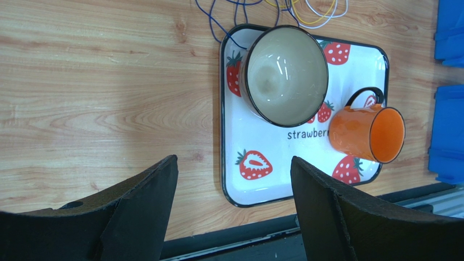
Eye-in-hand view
Does the orange mug lie closer to the camera than the blue bin located at (447, 147), or farther from it? Return JSON. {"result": "closer"}
In the wrist camera's frame, what's the left/right, up/down and forward/back translation from the tray located at (256, 140) to the blue bin located at (447, 147)? I need it in centimeters. Count right and up and forward as positive. Return JSON. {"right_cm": 46.4, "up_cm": -2.2, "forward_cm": 18.0}
With respect to the blue bin located at (447, 147), is the orange mug on the right or the left as seen in the photo? Return JSON. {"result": "left"}
Is the orange mug too wide to fit between gripper fingers opened all the way to 20 cm? Return JSON. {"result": false}
